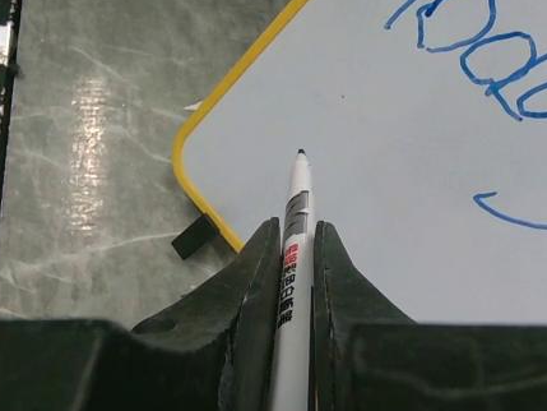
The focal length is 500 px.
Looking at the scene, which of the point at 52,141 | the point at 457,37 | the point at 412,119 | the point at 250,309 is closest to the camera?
the point at 250,309

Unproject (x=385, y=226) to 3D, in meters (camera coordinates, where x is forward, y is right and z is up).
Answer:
(0.261, 0.059, -0.011)

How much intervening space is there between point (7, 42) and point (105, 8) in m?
0.06

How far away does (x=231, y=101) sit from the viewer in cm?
27.3

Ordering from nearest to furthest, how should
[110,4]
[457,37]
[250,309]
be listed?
1. [250,309]
2. [457,37]
3. [110,4]

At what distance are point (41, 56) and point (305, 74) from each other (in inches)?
6.89

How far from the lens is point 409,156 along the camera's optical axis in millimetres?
244

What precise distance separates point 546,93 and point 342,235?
0.12 meters

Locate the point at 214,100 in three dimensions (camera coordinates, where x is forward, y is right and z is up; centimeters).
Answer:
(27.7, -3.2, 5.8)

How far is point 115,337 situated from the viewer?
0.04 metres

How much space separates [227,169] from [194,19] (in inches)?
4.60

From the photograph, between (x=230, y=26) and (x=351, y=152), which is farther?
(x=230, y=26)

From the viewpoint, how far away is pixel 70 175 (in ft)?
1.00

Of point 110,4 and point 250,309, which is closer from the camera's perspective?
point 250,309

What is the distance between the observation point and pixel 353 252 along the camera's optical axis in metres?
0.27

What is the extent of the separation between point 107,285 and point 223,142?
0.344 ft

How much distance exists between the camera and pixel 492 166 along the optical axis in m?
0.23

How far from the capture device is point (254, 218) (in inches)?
11.52

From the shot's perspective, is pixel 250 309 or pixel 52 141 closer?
pixel 250 309

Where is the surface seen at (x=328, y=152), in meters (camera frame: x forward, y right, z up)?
(0.260, 0.029, 0.028)

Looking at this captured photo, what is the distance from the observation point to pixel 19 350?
0.115 ft

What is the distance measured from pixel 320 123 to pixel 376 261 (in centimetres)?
8.0

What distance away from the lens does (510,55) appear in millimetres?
209
